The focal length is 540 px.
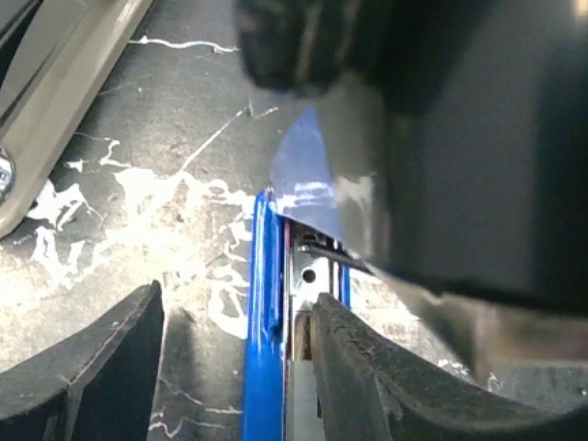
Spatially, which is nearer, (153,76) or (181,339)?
(181,339)

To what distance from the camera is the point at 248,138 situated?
0.633 ft

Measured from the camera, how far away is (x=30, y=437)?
57mm

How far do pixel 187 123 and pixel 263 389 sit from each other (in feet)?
0.317

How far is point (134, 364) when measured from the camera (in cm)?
11.0

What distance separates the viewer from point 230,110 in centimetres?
19.5

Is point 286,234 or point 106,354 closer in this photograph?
point 106,354

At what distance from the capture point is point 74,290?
0.566 ft

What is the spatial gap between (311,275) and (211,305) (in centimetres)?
3.5

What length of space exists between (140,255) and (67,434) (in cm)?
11.3

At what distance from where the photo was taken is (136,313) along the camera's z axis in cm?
11.8

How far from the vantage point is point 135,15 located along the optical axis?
7.71 inches

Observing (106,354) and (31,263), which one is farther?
(31,263)

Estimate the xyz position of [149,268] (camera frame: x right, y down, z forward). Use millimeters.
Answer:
(-49, 16, 177)

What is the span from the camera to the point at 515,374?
0.181m

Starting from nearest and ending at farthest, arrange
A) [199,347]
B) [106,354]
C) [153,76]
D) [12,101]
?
[106,354] < [12,101] < [199,347] < [153,76]

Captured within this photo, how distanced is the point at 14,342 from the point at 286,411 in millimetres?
92

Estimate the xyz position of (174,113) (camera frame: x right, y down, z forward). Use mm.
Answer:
(-43, -39, 193)

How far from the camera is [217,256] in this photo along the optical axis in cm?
18.1

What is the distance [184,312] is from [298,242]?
1.76 inches

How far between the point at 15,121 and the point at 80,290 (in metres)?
0.058

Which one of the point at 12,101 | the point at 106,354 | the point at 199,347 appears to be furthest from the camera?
the point at 199,347

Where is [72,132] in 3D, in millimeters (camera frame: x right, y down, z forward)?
(-79, -32, 185)
